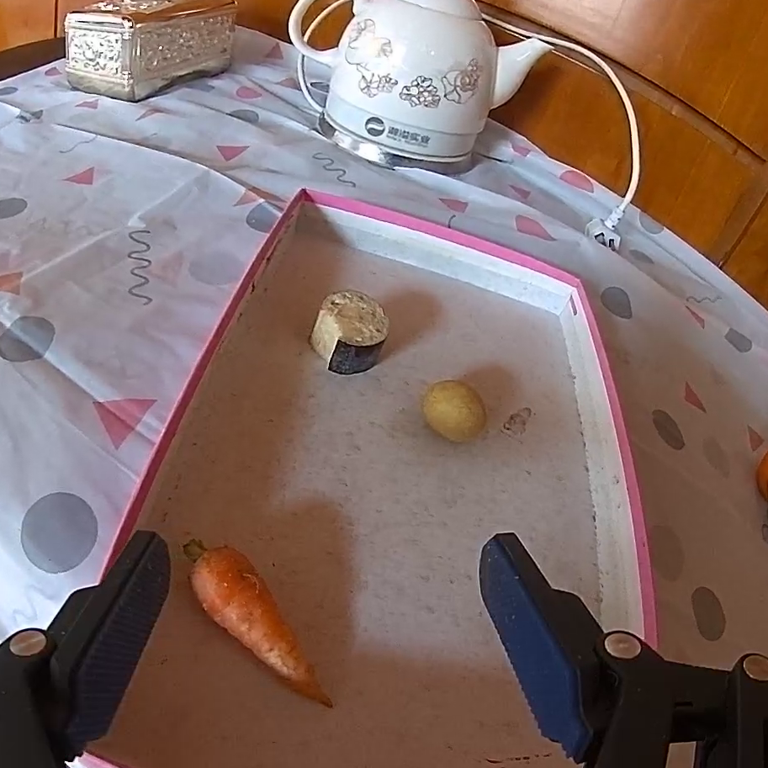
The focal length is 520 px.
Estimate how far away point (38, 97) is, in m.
0.414
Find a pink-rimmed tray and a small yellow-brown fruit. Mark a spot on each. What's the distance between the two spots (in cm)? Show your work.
Pink-rimmed tray: pixel (362, 517), depth: about 18.9 cm
Small yellow-brown fruit: pixel (451, 407), depth: about 20.9 cm
Difference across the image: about 5.6 cm
Depth difference = 20.9 - 18.9 = 2.0 cm
Total distance = sqrt(difference across the image^2 + depth difference^2) = sqrt(5.6^2 + 2.0^2) = 5.9 cm
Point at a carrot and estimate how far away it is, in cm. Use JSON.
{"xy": [231, 590], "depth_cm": 14.3}
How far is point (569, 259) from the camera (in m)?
0.340
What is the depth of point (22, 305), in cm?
22.4
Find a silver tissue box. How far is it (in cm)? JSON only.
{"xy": [128, 46], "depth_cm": 38.0}
